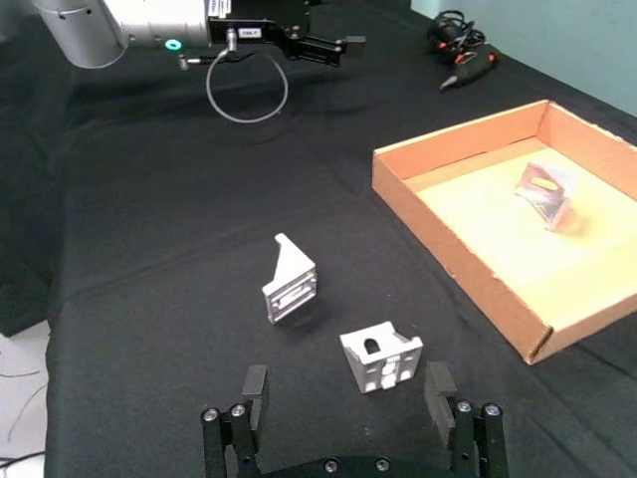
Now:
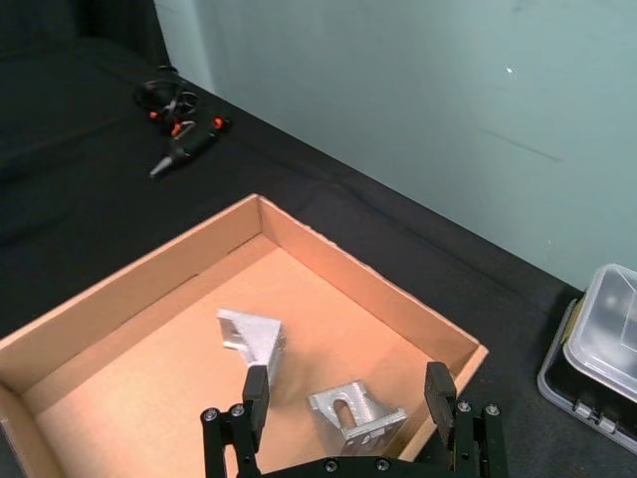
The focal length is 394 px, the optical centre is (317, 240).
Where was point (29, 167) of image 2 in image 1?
[347, 73]
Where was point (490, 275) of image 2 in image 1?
out of view
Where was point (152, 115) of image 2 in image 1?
[442, 45]
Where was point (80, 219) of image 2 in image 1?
[390, 108]
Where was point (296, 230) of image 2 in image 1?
[579, 129]
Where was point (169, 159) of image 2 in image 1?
[455, 77]
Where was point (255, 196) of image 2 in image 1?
[546, 101]
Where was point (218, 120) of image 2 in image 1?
[491, 56]
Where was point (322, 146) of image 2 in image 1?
hidden
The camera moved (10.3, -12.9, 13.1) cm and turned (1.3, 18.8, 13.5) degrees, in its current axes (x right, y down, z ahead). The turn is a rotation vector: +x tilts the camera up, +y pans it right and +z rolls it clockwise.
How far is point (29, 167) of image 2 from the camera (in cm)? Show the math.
Match in image 1: (347, 73)
Lens distortion: small
Corrected for the turn = (347, 73) rotated by (-1.3, -18.8, -13.5) degrees = (176, 89)
Parallax in x = 176 - 29 = 147 px
Pixels from centre = 176 - 317 = -141 px
Depth = (focal length * move right - pixels from centre * move ahead) / parallax = (394 * 10.3 - (-141) * 13.1) / 147 = (4058.2 - (-1847.1)) / 147 = 5905.3 / 147 = 40.2 cm
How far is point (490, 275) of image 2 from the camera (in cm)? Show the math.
Match in image 1: out of view, so can't triangulate
Depth: about 31.3 cm
